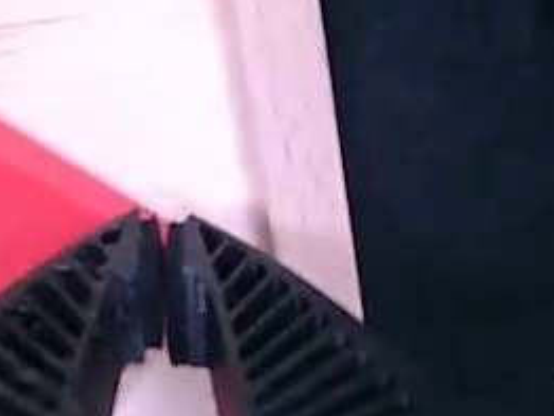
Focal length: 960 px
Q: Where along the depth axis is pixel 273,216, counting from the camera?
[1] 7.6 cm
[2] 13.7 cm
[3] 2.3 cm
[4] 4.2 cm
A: [2] 13.7 cm
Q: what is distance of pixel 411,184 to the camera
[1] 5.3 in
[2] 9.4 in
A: [1] 5.3 in
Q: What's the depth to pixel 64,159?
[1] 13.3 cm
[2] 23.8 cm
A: [1] 13.3 cm
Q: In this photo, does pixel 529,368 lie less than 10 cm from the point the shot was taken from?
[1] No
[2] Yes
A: [1] No
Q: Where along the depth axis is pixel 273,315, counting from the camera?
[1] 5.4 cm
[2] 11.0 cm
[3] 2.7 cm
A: [2] 11.0 cm
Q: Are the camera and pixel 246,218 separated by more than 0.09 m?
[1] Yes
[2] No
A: [1] Yes
